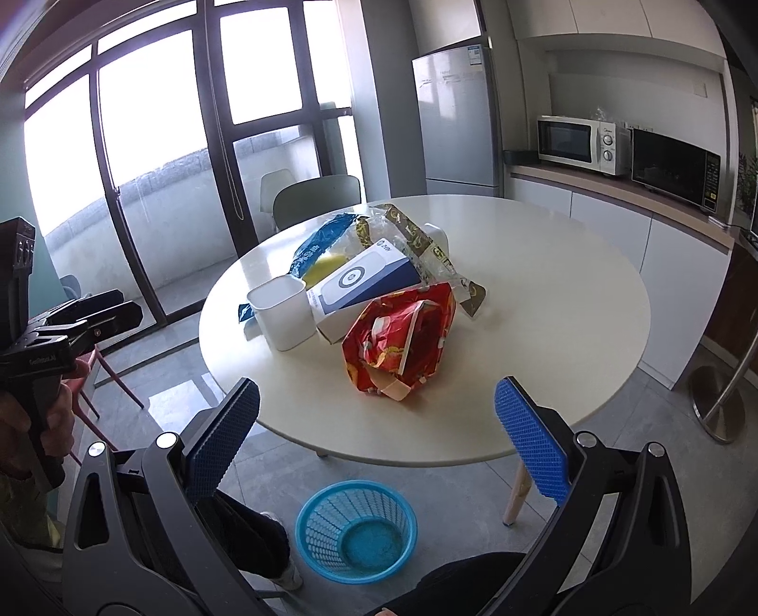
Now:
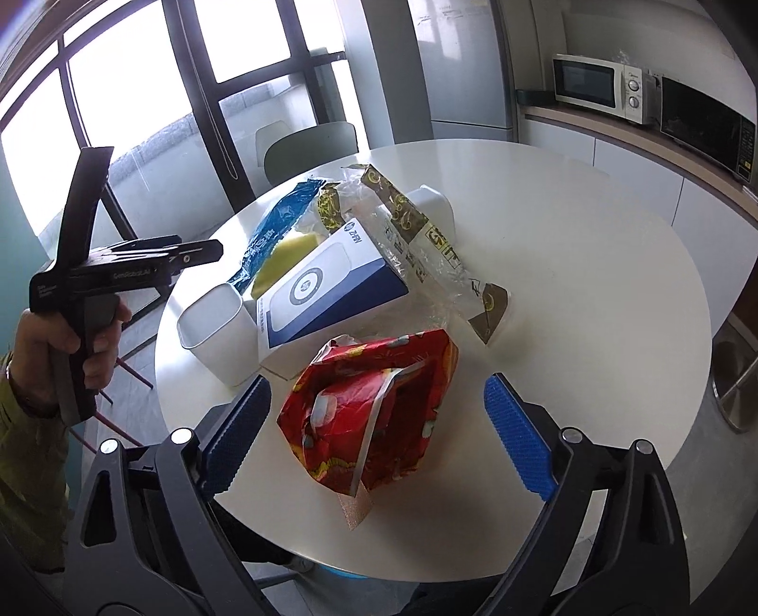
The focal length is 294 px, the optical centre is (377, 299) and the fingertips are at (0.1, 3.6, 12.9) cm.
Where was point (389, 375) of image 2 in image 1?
[420, 302]
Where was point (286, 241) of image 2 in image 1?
[325, 257]
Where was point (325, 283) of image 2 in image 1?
[366, 274]
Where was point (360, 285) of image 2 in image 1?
[392, 273]
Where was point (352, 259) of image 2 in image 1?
[386, 259]
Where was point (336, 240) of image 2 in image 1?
[372, 250]
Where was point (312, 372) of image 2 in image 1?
[370, 308]
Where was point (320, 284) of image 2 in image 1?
[363, 275]
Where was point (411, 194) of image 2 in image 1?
[420, 227]
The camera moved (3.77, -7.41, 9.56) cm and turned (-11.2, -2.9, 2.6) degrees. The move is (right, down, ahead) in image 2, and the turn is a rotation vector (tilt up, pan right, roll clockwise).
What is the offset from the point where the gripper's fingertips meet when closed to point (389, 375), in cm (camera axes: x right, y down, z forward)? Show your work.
Match in image 1: (420, 302)
Lens distortion: small
Corrected for the turn = (420, 302) rotated by (11.2, 2.9, -2.6) degrees = (435, 241)
Disparity in y = 241 - 375 = -134 px
Pixels from centre = 241 - 299 = -58 px
Depth = (focal length × move down - pixels from centre × move ahead) / disparity = (294 × (-7.41) - (-58) × 9.56) / (-134) = (-2178.54 - (-554.48)) / (-134) = -1624.06 / (-134) = 12.1 cm
Right of the camera = (x - centre x) × depth / focal length = (389 - 377) × 12.1 / 294 = 0.5 cm
Down from the camera = (y - centre y) × depth / focal length = (375 - 299) × 12.1 / 294 = 3.1 cm
From the fingertips = (right, down, depth) - fingertips = (0.5, 3.1, 12.1) - (0.1, 3.6, 12.9) = (0.4, -0.5, -0.8) cm
Between the fingers? yes
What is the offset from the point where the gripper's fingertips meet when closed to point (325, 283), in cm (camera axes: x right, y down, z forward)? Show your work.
Match in image 1: (366, 274)
Lens distortion: small
Corrected for the turn = (366, 274) rotated by (11.2, 2.9, -2.6) degrees = (378, 215)
Disparity in y = 215 - 283 = -68 px
Pixels from centre = 215 - 299 = -84 px
Depth = (focal length × move down - pixels from centre × move ahead) / disparity = (294 × (-7.41) - (-84) × 9.56) / (-68) = (-2178.54 - (-803.04)) / (-68) = -1375.5 / (-68) = 20.2 cm
Right of the camera = (x - centre x) × depth / focal length = (325 - 377) × 20.2 / 294 = -3.6 cm
Down from the camera = (y - centre y) × depth / focal length = (283 - 299) × 20.2 / 294 = -1.1 cm
From the fingertips = (right, down, depth) - fingertips = (-3.6, -1.1, 20.2) - (0.1, 3.6, 12.9) = (-3.7, -4.7, 7.3) cm
Between the fingers? no
